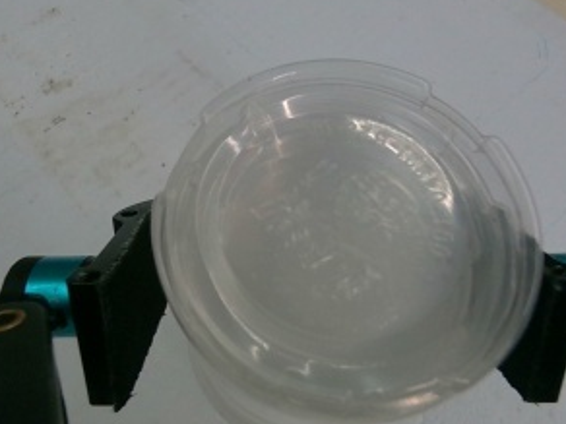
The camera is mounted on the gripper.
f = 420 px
What is the distance between the camera and point (146, 103)? 28.3 centimeters
which one closer to camera, point (433, 28) or point (72, 299)? point (72, 299)
Guess how far point (543, 208) is from the lens. 26.2 centimeters
How much distance lies between point (72, 299) and point (433, 28), point to point? 32.7 centimeters
is point (146, 136) further away than 40 centimeters from cam
True or false? false
Find the distance between point (30, 103) and the camera. 28.0 centimeters
what is distance of point (59, 49) to the camera 30.1 centimeters
